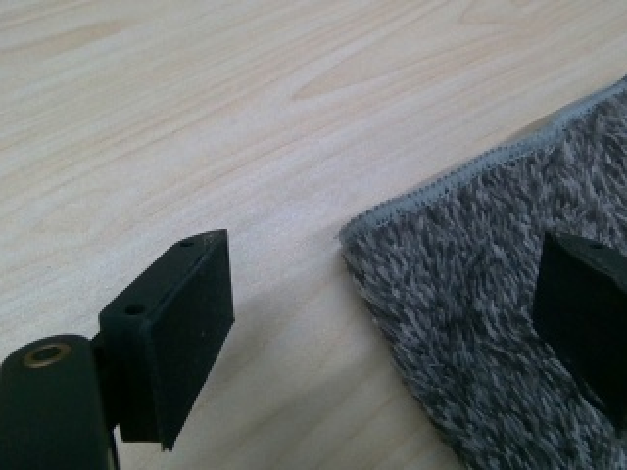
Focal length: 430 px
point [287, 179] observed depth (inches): 5
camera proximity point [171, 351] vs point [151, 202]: point [171, 351]
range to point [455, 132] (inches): 6
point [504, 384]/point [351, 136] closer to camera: point [504, 384]
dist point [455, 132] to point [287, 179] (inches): 2
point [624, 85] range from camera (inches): 6
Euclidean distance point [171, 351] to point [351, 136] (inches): 4
